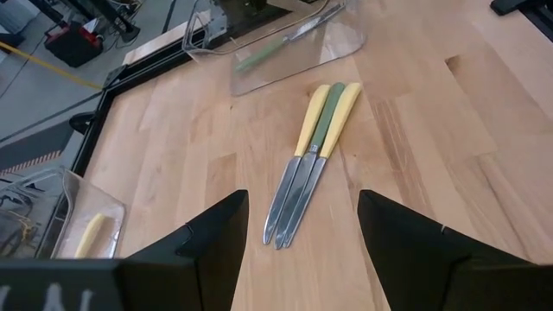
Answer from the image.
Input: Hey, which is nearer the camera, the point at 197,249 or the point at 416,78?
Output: The point at 197,249.
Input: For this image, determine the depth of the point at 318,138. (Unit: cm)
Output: Roughly 34.3 cm.
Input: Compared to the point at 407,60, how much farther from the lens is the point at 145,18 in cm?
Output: Roughly 319.7 cm.
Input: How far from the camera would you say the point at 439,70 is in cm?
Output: Roughly 32.4 cm.
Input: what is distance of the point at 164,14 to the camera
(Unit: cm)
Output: Roughly 334.6 cm.
